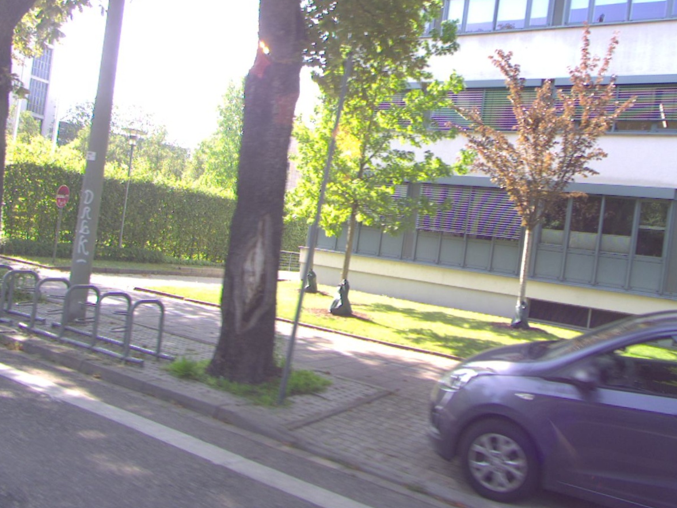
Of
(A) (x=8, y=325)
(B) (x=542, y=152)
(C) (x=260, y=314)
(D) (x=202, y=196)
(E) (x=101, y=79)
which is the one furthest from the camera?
(D) (x=202, y=196)

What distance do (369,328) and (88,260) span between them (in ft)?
16.8

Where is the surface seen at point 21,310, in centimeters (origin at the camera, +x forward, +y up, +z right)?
(925, -84, -479)

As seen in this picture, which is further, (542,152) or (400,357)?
(542,152)

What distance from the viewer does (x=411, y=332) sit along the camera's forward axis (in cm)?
1138

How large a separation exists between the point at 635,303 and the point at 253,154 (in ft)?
41.7

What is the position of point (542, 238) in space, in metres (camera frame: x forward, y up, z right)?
(16.47, 0.44, 6.11)

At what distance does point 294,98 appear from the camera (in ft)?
20.2

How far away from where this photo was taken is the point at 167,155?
5454 cm

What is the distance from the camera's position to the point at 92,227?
339 inches

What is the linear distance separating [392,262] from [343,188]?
7348 millimetres

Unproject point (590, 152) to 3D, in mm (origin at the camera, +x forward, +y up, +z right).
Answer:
(15631, 2799, 7249)

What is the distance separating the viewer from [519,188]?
14613mm

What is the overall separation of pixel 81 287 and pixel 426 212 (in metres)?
6.73

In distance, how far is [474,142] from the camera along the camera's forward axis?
14.6 meters

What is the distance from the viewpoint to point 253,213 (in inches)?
237

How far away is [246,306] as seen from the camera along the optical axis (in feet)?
20.0

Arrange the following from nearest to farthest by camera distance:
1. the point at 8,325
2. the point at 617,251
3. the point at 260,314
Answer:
1. the point at 260,314
2. the point at 8,325
3. the point at 617,251

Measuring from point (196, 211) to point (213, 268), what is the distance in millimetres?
2340

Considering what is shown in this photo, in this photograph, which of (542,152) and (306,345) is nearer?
(306,345)

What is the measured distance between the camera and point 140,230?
21665mm

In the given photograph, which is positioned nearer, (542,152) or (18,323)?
(18,323)

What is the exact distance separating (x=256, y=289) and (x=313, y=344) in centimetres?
331
